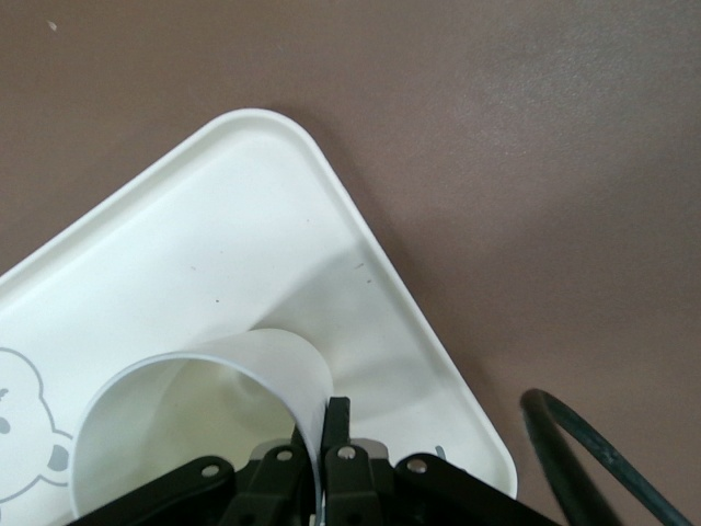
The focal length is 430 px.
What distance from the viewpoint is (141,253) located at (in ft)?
0.657

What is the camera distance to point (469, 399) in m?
0.190

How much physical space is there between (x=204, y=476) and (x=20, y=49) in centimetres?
21.1

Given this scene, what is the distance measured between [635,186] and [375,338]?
12.8cm

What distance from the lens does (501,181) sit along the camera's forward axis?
18.1 centimetres

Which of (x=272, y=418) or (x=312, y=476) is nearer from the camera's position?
(x=312, y=476)

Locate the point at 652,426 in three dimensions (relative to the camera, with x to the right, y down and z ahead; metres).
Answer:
(0.135, 0.073, 0.189)

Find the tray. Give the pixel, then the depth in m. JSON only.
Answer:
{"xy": [219, 242], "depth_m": 0.195}

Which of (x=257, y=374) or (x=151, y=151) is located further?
(x=151, y=151)

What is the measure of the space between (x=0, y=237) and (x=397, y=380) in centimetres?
20.8

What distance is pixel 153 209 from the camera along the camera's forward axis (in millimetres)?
196

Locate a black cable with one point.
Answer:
[565,466]

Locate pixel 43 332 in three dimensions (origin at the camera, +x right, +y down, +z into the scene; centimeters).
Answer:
(-15.7, 3.4, 21.3)

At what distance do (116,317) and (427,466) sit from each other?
0.170m

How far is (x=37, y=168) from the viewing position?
20.2 cm

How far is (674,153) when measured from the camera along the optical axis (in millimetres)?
173

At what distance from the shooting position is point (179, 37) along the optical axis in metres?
0.186

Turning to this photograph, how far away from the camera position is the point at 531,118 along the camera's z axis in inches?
6.94

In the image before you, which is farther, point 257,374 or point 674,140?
point 674,140
